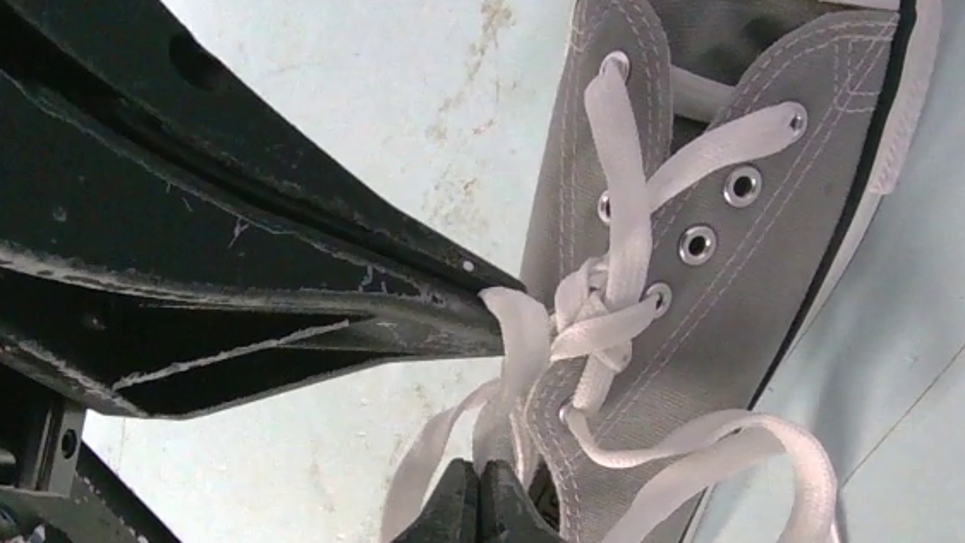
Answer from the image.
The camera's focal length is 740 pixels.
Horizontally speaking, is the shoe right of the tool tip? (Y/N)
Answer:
Y.
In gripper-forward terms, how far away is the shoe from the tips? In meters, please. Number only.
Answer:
0.075
